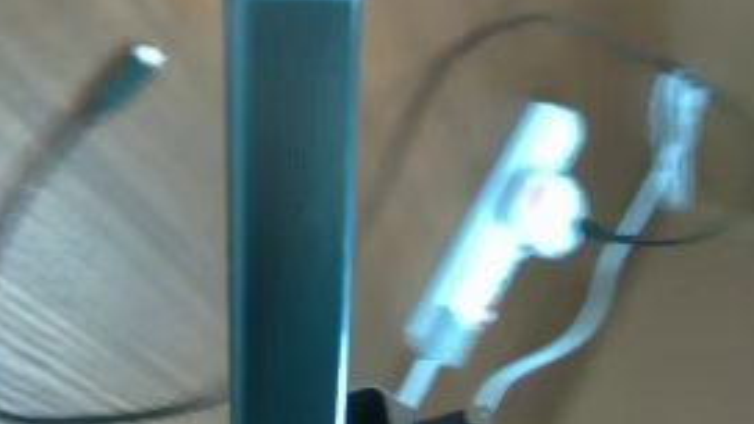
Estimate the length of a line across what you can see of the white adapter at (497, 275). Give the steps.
Real span ≈ 20.6 cm
Endpoints: (448, 363), (583, 121)
Span in pixels = √((583 − 448)² + (363 − 121)²) = 277 px
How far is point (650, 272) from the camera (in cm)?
100.6
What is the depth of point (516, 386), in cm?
81.6
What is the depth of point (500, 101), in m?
0.615
